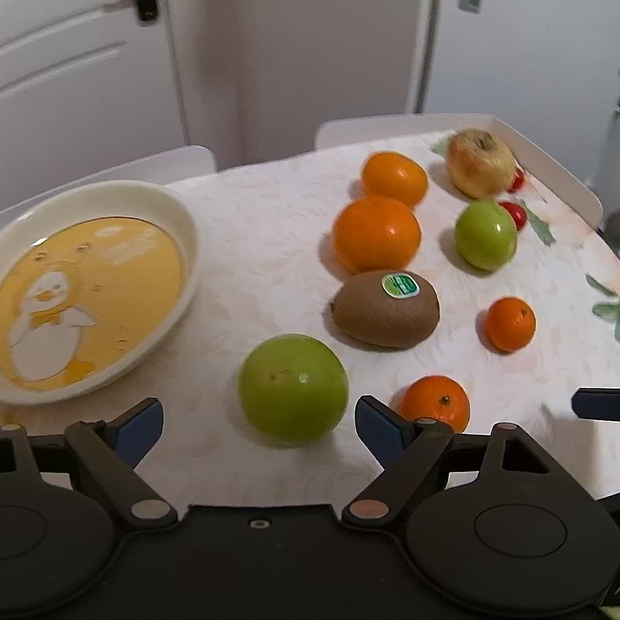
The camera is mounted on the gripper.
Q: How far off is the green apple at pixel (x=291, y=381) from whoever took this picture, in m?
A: 0.159 meters
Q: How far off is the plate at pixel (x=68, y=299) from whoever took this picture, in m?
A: 0.245 meters
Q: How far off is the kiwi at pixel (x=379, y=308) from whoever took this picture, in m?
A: 0.197 meters
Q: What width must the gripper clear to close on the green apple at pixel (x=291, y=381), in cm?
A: 5.0 centimeters
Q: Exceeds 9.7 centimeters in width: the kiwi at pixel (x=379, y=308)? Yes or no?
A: no
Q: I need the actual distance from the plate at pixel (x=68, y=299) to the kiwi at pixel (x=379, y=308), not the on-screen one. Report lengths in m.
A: 0.211 meters
